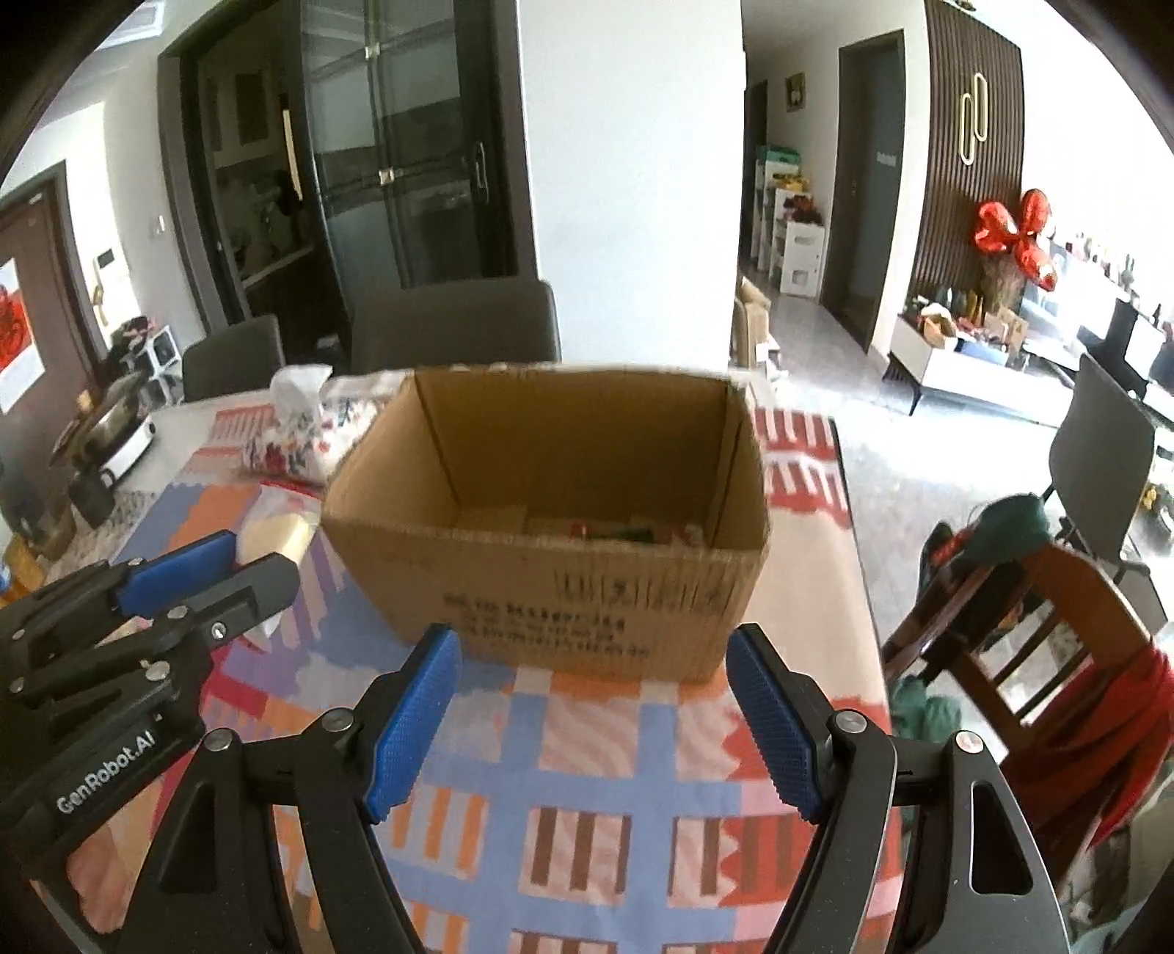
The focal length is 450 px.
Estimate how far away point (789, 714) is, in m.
0.076
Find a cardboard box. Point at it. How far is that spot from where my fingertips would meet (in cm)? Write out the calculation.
Where the fingertips would meet: at (597, 630), depth ≈ 12.9 cm
Cardboard box: at (450, 511), depth ≈ 38.4 cm
Forward = object depth − fingertip depth = 38.4 − 12.9 = 25.5 cm
Right of the fingertips ≈ -12.7 cm
Down from the fingertips ≈ -3.1 cm
Total distance = √(forward² + right² + down²) = √(25.5² + (-12.7)² + (-3.1)²) = 28.7 cm
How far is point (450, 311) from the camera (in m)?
0.646
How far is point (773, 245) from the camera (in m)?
2.933
